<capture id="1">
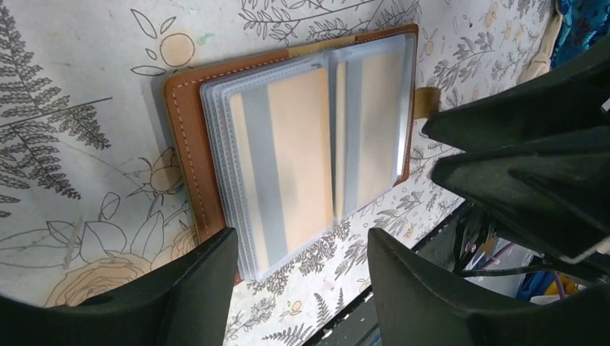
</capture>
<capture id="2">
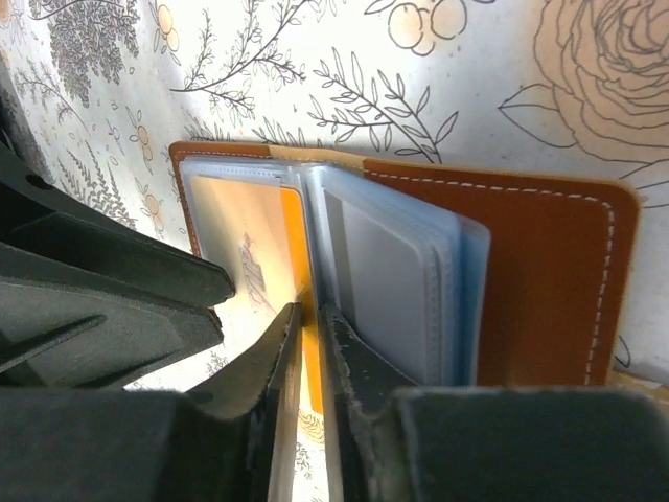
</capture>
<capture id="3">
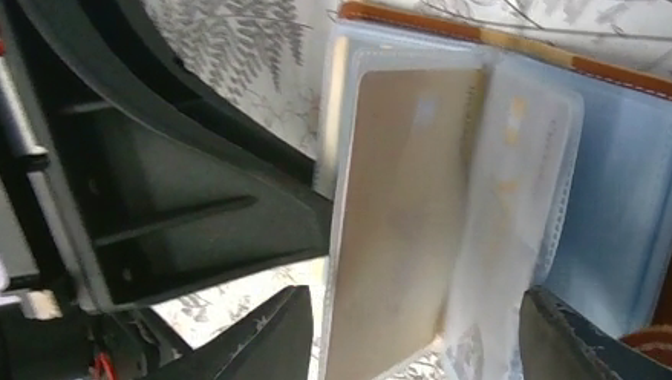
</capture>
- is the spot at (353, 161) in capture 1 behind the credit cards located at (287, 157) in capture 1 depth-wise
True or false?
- true
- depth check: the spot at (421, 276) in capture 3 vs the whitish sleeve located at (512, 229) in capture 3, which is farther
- the spot at (421, 276) in capture 3
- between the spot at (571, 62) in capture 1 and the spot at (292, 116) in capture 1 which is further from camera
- the spot at (571, 62) in capture 1
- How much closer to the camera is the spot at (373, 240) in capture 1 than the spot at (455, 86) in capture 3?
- 22mm
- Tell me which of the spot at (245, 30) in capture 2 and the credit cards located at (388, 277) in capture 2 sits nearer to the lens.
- the credit cards located at (388, 277) in capture 2
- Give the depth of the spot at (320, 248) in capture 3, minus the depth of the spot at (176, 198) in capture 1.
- 73mm
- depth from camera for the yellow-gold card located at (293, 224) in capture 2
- about 134mm
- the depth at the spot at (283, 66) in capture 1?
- about 147mm
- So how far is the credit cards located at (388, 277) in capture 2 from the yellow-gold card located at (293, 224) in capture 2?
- about 39mm
